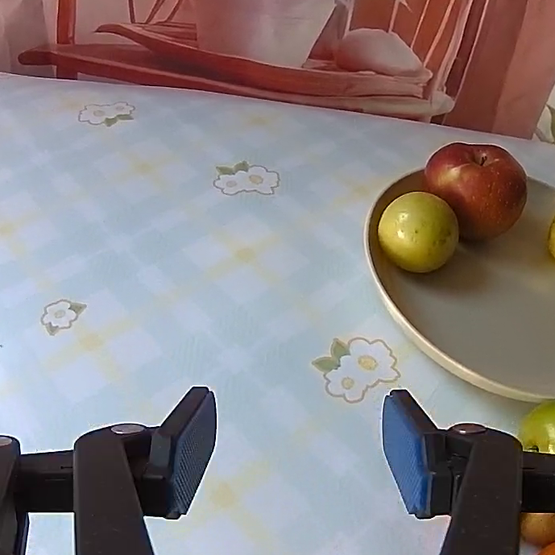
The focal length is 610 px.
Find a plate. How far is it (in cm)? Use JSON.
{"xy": [519, 326], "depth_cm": 34.5}
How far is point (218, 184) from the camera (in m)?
0.409
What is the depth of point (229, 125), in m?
0.464
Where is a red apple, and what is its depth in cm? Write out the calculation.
Location: (479, 181)
Opposite edges: (449, 144), (510, 226)
Size in the image = sqrt((510 - 449)^2 + (226 - 144)^2) = 102 px
True size ≈ 6.5 cm
Depth = focal length * true size / size in the image = 610 * 6.5 / 102 = 38.9 cm
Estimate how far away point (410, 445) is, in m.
0.113
